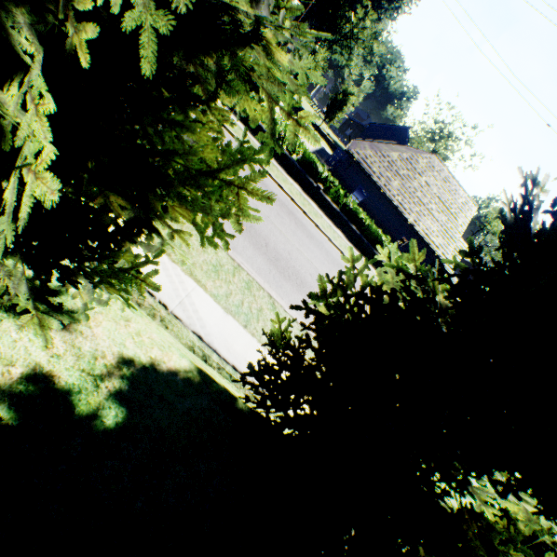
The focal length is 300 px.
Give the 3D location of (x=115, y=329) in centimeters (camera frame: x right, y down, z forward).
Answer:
(-220, 69, 406)

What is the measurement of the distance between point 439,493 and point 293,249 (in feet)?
32.9

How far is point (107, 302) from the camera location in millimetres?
3647

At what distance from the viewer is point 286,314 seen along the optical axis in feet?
29.2

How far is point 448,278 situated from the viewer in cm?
294

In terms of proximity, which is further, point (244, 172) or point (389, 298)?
point (244, 172)

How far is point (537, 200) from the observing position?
3246 millimetres

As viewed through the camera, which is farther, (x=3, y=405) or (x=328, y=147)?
(x=328, y=147)

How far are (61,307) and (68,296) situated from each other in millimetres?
1426

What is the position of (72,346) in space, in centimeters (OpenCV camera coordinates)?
(-243, 80, 354)

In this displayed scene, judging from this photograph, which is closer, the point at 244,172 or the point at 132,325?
the point at 132,325

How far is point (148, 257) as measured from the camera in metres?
2.78

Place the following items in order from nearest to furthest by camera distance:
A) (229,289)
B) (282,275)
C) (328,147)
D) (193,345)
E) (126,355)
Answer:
(126,355) < (193,345) < (229,289) < (282,275) < (328,147)

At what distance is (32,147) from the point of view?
1.46 m

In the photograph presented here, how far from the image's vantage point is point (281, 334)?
3879mm

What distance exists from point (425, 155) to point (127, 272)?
85.7 ft

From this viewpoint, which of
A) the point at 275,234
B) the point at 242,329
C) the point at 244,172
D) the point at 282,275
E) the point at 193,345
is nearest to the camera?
the point at 193,345

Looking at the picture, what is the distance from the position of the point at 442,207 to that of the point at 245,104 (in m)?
24.3

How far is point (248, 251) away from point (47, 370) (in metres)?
6.97

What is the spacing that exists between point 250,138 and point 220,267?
491 inches

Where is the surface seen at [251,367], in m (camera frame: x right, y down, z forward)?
(-0.31, 0.99, 3.32)

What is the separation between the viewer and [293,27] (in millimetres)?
2128

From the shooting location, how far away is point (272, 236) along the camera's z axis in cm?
1183
